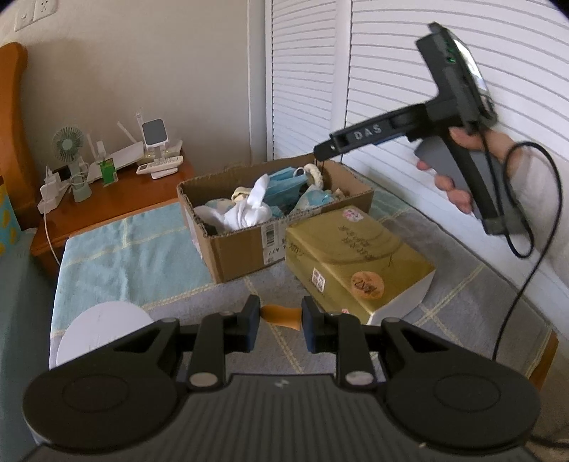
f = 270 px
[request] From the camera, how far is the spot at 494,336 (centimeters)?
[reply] I'd say 21.2 cm.
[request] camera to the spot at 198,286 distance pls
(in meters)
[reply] It's roughly 0.290 m from the lens.
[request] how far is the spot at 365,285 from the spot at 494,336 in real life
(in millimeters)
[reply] About 185 mm.
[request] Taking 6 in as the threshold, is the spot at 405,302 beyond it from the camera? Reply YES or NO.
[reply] YES
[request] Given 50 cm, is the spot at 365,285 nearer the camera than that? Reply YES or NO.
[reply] YES
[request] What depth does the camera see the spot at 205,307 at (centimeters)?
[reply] Close to 26.6 cm.
